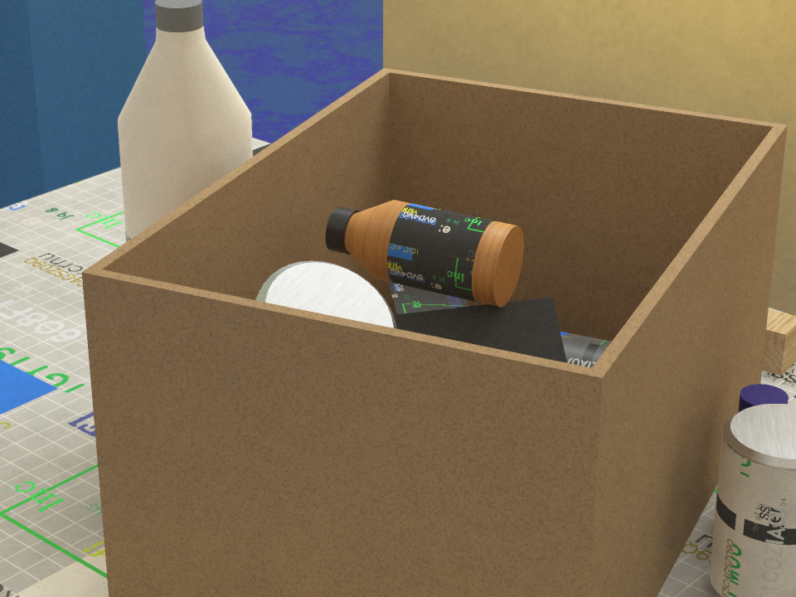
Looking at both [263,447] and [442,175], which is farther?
[442,175]

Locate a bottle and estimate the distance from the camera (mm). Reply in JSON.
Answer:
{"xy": [431, 249], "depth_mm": 1101}

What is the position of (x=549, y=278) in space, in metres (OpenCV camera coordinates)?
(0.112, -0.015, 1.292)

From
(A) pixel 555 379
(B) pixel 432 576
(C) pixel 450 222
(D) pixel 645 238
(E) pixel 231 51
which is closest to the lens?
(A) pixel 555 379

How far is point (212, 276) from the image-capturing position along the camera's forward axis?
108.3 cm

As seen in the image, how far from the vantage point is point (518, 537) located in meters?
0.91

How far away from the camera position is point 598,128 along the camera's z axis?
1.23 meters

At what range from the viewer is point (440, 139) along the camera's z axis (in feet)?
4.21

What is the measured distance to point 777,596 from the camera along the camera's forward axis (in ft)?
3.38

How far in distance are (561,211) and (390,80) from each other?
0.16m

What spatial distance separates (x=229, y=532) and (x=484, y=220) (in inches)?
10.48

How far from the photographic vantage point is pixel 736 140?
1189 mm

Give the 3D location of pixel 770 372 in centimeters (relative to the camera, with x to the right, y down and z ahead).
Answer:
(28.4, 5.6, 132.4)

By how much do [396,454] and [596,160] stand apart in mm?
394

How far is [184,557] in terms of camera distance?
101.2 centimetres

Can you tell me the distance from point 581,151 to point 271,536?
0.41m

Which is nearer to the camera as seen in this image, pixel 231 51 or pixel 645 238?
pixel 645 238

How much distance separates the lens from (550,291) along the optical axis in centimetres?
129.6
